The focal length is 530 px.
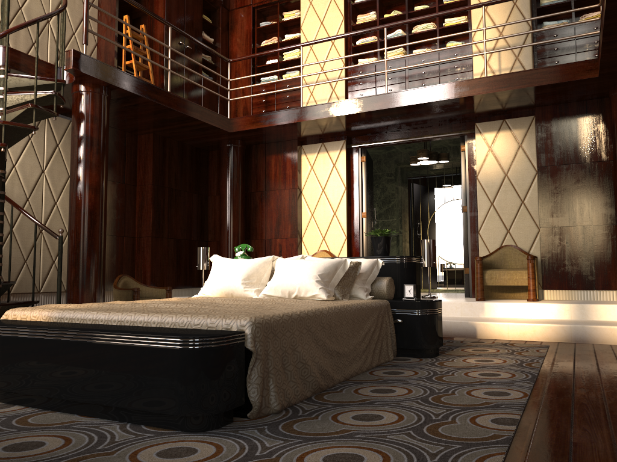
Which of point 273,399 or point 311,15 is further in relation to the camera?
point 311,15

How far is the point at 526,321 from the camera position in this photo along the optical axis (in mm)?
4398

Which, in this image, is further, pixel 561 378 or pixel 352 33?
pixel 352 33

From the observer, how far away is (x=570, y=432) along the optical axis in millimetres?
1796

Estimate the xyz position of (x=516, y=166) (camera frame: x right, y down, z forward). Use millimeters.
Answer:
(2142, -660, 5499)

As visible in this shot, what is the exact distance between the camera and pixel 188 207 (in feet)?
22.2

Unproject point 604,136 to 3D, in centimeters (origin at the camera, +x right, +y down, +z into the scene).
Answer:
(281, -89, 507)

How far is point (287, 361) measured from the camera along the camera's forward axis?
2.16 metres

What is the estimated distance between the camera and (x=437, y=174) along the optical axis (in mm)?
7794

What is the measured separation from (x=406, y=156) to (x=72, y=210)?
15.5 ft

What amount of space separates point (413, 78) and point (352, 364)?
14.0 feet

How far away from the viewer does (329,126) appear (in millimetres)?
6005

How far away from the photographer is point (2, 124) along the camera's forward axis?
3883 mm

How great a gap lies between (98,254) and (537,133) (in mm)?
4329

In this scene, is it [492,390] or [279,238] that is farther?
[279,238]

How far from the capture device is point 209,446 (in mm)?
1648

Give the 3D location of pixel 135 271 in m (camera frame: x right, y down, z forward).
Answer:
(-2.02, 0.47, 6.22)

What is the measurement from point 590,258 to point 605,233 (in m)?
0.27

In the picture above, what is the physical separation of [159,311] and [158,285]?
13.3 feet

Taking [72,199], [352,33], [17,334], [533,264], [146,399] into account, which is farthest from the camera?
[352,33]

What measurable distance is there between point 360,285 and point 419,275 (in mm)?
626

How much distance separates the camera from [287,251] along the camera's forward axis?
21.4 ft

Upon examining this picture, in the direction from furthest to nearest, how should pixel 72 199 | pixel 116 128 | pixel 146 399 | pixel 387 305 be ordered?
pixel 116 128 → pixel 72 199 → pixel 387 305 → pixel 146 399
